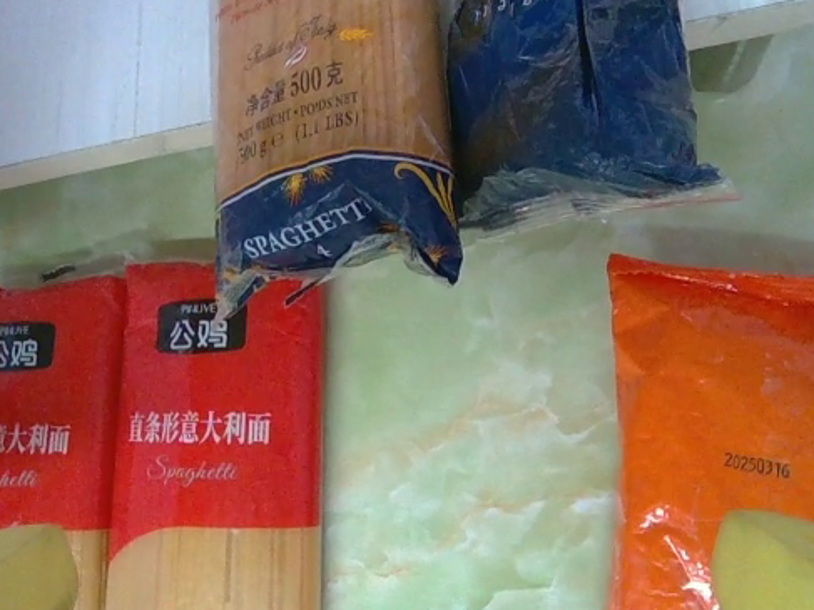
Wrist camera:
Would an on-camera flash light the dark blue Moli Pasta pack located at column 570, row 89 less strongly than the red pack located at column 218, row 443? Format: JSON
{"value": "no"}

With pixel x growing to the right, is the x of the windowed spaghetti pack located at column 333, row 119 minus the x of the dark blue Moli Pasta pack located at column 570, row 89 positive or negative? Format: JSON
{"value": "negative"}

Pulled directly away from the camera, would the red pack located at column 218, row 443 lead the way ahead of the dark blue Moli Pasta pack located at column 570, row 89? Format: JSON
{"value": "yes"}

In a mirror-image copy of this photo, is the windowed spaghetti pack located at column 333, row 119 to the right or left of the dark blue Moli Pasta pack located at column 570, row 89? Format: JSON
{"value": "right"}

